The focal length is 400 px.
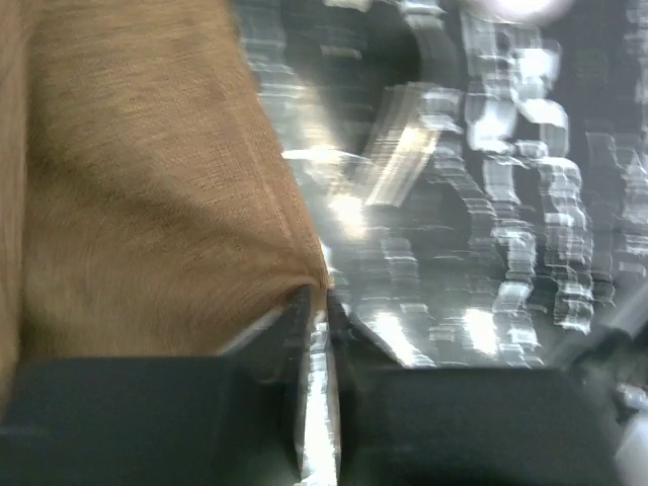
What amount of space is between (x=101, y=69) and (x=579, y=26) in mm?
251

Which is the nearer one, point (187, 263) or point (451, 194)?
point (187, 263)

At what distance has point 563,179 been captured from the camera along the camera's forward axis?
0.250 meters

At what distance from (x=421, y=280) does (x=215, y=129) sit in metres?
0.126

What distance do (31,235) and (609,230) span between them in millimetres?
354

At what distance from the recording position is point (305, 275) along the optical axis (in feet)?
0.452

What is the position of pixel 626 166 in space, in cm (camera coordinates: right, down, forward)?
(22.5, -6.0, 29.1)

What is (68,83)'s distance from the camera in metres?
0.103

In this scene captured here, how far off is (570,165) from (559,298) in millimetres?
94

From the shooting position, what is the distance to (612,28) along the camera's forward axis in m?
0.243

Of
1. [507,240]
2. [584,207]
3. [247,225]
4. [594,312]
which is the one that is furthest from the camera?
[594,312]

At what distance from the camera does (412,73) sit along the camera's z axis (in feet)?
0.556

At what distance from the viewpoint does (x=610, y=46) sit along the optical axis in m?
0.245

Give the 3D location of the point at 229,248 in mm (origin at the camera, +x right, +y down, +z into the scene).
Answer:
(-31, 1, 126)

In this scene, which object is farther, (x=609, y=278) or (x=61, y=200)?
(x=609, y=278)

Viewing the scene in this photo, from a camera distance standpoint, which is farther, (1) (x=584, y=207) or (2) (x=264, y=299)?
(1) (x=584, y=207)

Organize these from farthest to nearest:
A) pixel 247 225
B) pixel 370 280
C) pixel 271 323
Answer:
pixel 370 280
pixel 247 225
pixel 271 323

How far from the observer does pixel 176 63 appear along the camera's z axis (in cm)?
11.5

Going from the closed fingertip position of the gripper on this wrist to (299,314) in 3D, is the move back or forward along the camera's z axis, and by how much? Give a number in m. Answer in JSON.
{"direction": "back", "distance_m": 0.032}

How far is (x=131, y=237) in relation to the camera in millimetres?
114

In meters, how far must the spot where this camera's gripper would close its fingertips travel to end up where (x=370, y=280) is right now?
0.040

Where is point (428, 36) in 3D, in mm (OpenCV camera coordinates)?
(45, -91, 170)

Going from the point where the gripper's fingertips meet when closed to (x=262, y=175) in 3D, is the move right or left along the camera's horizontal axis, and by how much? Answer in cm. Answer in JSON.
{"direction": "left", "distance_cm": 1.9}

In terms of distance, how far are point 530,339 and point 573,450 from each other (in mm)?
272

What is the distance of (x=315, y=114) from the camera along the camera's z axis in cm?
14.9

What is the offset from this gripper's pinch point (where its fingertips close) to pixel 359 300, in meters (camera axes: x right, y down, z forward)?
(0.018, 0.005, 0.032)

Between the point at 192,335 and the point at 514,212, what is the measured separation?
0.631 ft
